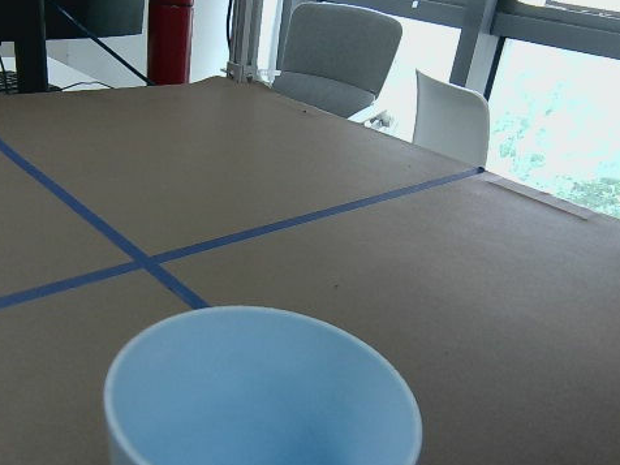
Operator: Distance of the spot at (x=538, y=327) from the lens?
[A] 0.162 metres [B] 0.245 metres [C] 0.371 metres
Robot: C
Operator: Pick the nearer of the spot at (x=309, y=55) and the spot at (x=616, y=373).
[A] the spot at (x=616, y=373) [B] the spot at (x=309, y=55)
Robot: A
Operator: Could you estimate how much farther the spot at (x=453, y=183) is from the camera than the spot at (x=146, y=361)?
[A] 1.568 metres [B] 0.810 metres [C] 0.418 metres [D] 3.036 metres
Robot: C
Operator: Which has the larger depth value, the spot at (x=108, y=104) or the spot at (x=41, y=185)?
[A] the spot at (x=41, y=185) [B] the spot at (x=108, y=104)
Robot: B
